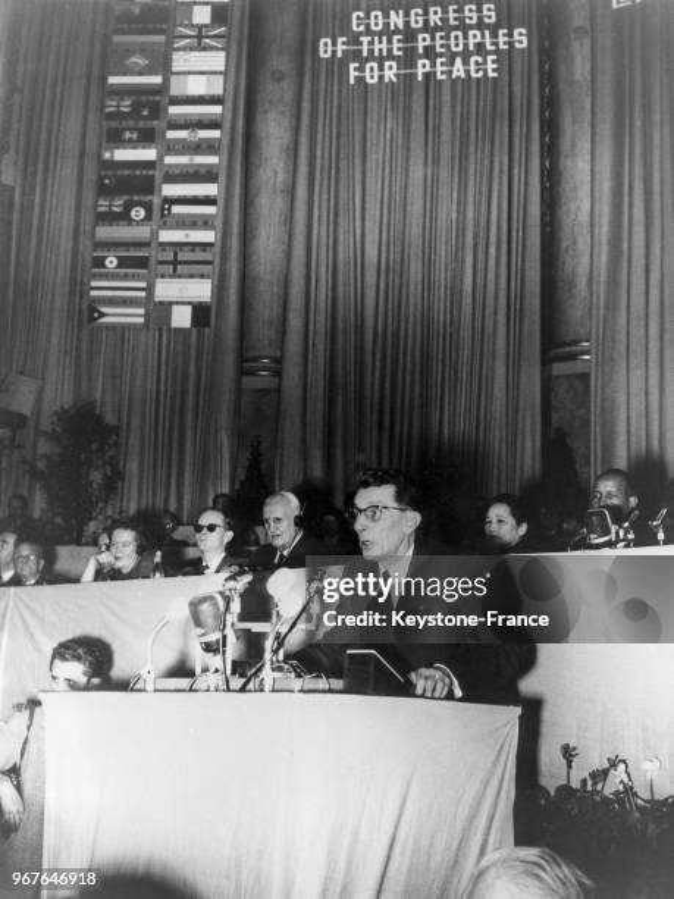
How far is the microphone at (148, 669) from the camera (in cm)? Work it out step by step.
Edges: (181, 597), (140, 690)
Real size parallel to the image plane ≈ 40.1 cm
Size in the image = sqrt((181 - 140)^2 + (690 - 597)^2) = 102 px
Focal length ≈ 910 px
Depth = focal length * real size / size in the image = 910 * 40.1 / 102 = 357.8 cm
